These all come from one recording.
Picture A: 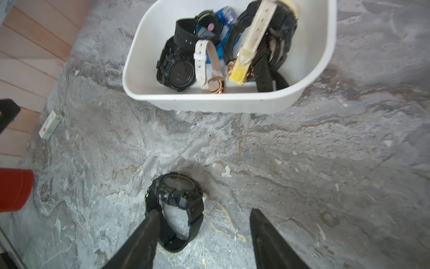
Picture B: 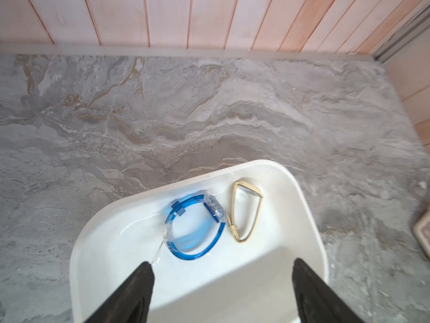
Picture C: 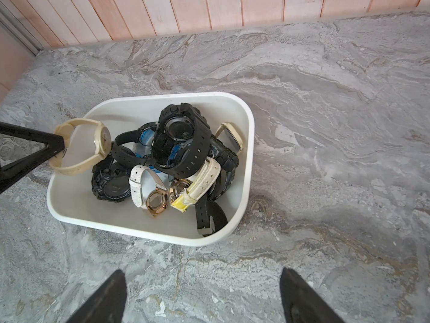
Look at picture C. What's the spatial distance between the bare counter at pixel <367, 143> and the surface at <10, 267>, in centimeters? Approximately 51.2cm
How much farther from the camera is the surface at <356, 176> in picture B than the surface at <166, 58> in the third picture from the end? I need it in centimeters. 12.3cm
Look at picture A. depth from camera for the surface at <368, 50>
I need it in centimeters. Approximately 16.6cm
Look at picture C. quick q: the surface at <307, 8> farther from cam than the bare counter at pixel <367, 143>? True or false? True
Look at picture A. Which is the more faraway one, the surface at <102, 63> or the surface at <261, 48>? The surface at <102, 63>
